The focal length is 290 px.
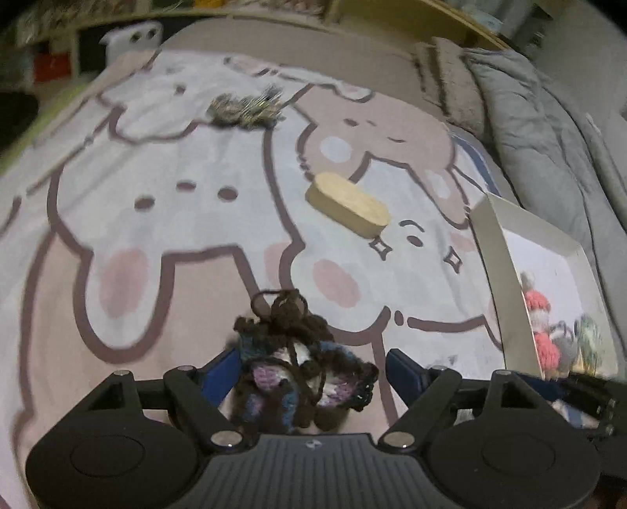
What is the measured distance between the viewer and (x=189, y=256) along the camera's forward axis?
219 mm

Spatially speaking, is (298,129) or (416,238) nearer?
(416,238)

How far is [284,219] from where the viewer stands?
0.27 meters

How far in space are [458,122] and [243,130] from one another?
2.101ft

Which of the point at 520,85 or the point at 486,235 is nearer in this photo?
the point at 486,235

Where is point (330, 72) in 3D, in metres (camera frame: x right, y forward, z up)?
(0.041, 0.541, 0.491)

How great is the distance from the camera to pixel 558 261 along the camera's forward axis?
0.42 metres

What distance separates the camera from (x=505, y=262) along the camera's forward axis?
29.9 cm

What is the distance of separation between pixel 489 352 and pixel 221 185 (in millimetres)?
332

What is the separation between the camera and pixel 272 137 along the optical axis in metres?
0.33

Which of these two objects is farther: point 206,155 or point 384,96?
point 384,96

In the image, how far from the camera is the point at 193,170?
26.9cm

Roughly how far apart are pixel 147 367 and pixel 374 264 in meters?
0.22

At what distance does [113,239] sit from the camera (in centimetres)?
20.1

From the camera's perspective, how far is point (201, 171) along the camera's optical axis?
0.27 metres

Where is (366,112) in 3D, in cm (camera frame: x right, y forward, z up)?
(9.6, 45.1, 31.1)

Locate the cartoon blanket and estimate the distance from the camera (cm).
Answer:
(176, 235), 22.5 cm

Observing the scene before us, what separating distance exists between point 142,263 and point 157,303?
3.9cm
